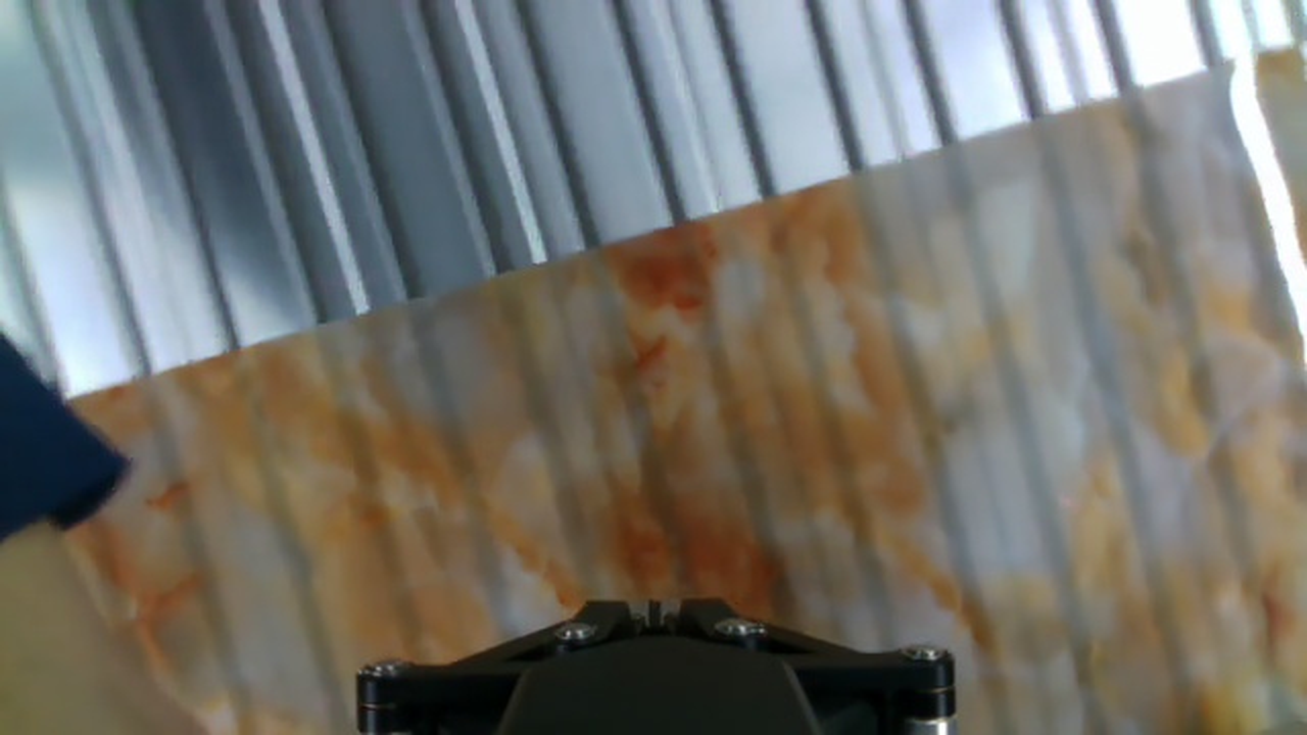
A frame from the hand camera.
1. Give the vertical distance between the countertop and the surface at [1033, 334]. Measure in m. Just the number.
0.000
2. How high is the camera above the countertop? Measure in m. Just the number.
0.395
